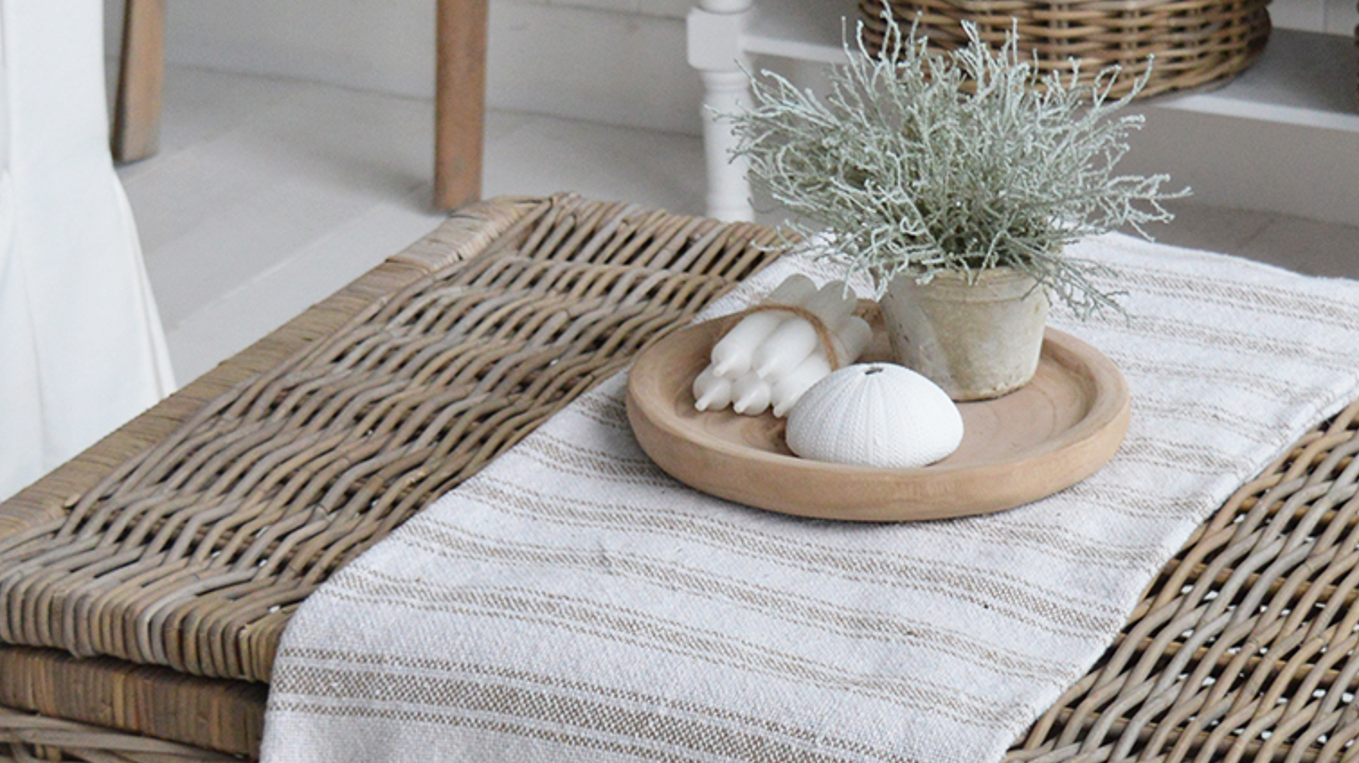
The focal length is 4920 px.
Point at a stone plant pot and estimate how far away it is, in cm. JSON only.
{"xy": [969, 330], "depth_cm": 245.5}
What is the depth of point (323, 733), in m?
2.299
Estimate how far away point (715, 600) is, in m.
2.303
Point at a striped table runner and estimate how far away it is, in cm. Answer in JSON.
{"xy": [726, 742], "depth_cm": 223.2}
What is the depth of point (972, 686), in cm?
224.5
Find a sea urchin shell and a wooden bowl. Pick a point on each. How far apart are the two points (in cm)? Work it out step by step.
Sea urchin shell: pixel (875, 418), depth ≈ 237.1 cm
Wooden bowl: pixel (881, 495), depth ≈ 236.5 cm
Gap in the image plane ≈ 3.8 cm
Depth gap = 237.1 - 236.5 = 0.6 cm
Distance = √(gap in the image plane² + depth gap²) = √(3.8² + 0.6²) = 3.8 cm
